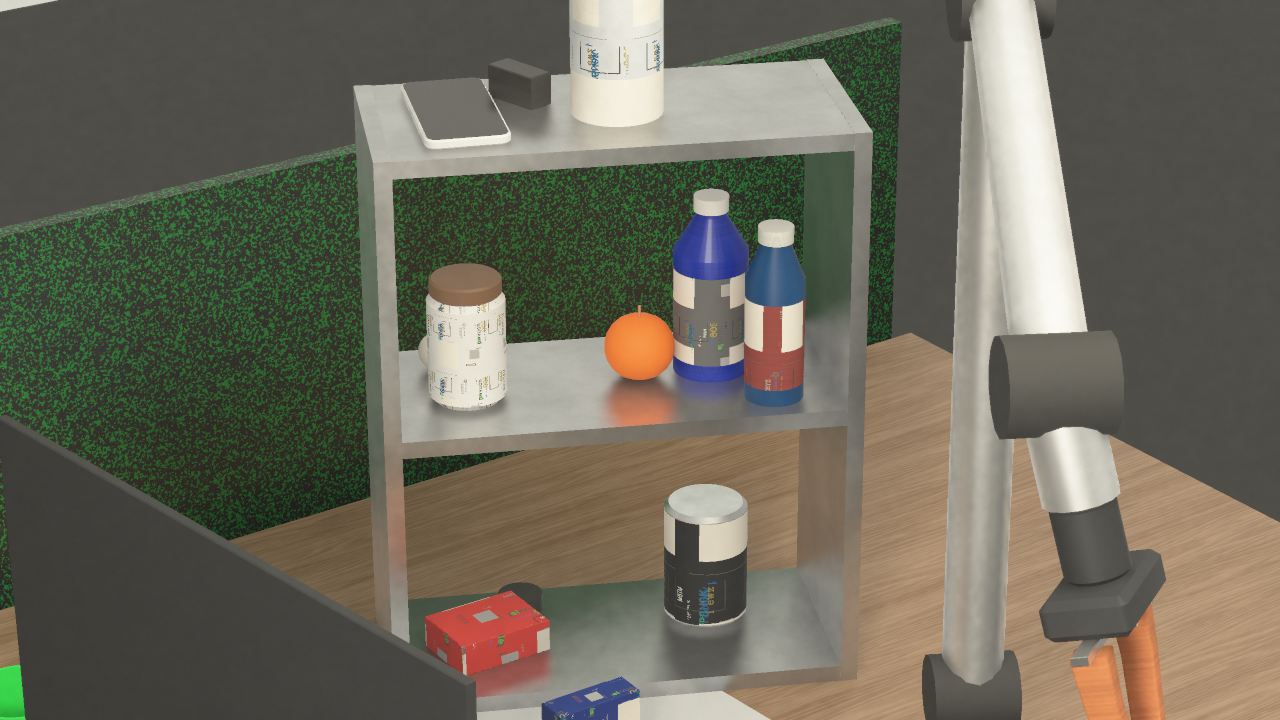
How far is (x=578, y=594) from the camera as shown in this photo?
2.888 meters

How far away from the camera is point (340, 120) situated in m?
6.536

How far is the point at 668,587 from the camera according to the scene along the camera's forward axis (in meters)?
2.832

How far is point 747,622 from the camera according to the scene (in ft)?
9.316

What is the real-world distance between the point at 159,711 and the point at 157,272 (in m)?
0.816

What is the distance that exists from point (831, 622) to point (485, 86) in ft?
1.850

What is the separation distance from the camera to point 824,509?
2.791 m

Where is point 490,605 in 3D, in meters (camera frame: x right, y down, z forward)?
(-0.132, 0.216, 2.807)

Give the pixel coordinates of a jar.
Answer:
(466,337)

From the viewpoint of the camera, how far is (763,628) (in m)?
2.829

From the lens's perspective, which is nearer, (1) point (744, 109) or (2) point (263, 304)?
(1) point (744, 109)

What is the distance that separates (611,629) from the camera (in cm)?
282.9

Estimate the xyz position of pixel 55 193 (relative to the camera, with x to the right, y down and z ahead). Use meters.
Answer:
(-1.129, -0.322, 6.166)

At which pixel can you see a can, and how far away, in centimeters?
[705, 555], 279.5 centimeters

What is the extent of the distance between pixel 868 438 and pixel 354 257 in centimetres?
55.9

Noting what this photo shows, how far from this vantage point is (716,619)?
9.262 ft

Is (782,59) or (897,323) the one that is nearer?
(782,59)

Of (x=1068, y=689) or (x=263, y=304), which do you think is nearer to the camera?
(x=1068, y=689)

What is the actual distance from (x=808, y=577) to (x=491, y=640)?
12.25 inches
